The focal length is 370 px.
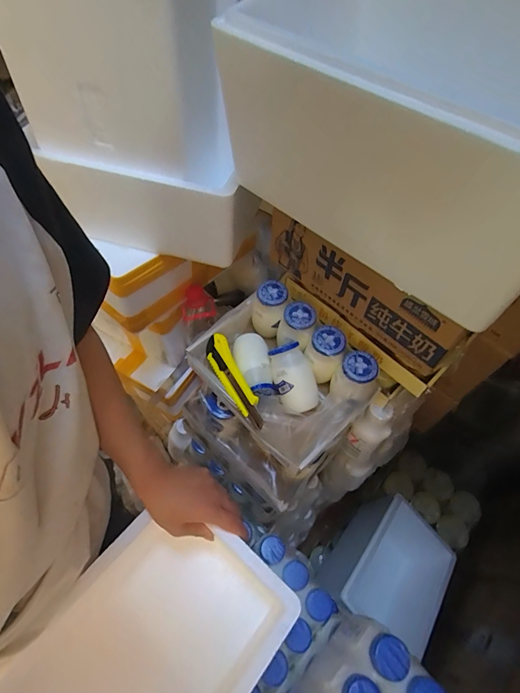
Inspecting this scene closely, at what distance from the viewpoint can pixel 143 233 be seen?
1.799 feet

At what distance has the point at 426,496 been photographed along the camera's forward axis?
42.75 inches

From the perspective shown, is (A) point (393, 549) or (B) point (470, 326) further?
(A) point (393, 549)

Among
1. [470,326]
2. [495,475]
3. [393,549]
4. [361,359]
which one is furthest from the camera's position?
[495,475]

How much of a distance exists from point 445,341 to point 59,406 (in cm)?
38.4

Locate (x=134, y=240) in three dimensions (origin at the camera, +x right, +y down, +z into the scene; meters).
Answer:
(-0.191, -0.162, 0.556)

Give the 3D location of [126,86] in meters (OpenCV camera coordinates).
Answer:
(-0.148, -0.287, 0.400)

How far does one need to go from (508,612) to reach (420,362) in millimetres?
698

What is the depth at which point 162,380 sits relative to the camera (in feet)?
2.78

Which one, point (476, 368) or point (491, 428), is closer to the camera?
point (476, 368)

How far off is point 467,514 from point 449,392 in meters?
0.59

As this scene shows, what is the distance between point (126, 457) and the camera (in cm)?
45.2

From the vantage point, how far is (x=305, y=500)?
0.80 m

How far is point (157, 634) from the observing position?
54.4 centimetres

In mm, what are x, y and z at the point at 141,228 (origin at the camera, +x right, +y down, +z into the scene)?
(-175, -175, 543)

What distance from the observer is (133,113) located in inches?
16.60

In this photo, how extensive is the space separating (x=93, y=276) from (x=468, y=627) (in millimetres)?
1057

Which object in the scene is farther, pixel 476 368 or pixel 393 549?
pixel 393 549

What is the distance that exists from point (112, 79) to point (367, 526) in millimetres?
1218

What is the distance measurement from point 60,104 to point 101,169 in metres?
0.08

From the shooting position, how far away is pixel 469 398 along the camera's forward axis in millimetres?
1341

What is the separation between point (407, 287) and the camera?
37.7cm

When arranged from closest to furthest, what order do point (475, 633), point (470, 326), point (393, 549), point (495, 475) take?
point (470, 326), point (475, 633), point (393, 549), point (495, 475)
